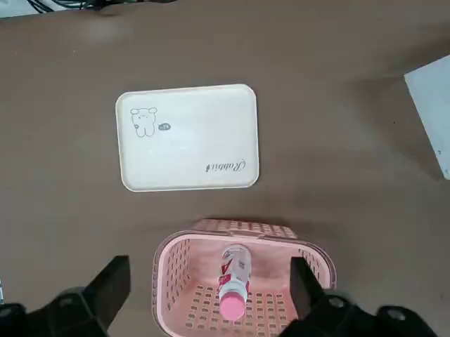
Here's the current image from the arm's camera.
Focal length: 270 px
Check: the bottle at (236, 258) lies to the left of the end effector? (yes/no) No.
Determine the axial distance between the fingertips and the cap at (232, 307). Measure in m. Approximately 0.240 m.
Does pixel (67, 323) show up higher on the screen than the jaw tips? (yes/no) No.
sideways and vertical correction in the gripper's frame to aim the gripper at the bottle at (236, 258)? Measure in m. Right 0.022 m / down 0.164 m.
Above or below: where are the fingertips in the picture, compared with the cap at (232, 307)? Above.
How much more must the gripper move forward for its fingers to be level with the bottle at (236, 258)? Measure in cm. Approximately 36.1 cm.
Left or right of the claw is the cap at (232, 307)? Right.
